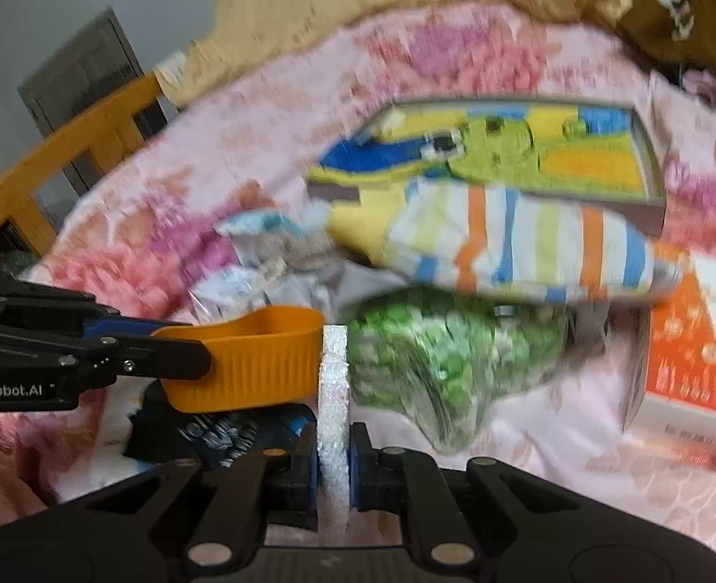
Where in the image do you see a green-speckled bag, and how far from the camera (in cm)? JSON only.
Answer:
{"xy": [438, 359], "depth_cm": 21.0}

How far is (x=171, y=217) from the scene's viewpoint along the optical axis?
1.291 feet

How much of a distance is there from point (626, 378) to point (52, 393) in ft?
0.953

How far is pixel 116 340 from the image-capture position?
0.489ft

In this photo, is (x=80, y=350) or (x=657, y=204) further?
(x=657, y=204)

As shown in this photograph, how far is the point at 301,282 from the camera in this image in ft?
0.853

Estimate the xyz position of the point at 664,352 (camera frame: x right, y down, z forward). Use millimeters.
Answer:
(166, 27, 176)

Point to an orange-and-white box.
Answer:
(695,349)

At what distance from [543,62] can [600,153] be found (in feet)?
0.767

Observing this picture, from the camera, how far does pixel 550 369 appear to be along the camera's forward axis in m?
0.221

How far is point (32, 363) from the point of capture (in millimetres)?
107

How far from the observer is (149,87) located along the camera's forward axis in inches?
26.15

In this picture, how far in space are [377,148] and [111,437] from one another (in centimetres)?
43.8

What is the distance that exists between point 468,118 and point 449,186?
331 mm

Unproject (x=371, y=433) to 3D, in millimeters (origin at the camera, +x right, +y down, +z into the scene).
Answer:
(8, 84, 235)

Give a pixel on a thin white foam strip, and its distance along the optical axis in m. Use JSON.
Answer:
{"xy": [332, 393], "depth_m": 0.129}

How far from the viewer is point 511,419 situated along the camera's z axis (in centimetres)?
21.3

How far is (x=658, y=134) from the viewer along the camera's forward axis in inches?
14.66

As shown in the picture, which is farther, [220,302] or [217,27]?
[217,27]

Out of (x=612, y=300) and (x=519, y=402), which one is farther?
(x=519, y=402)
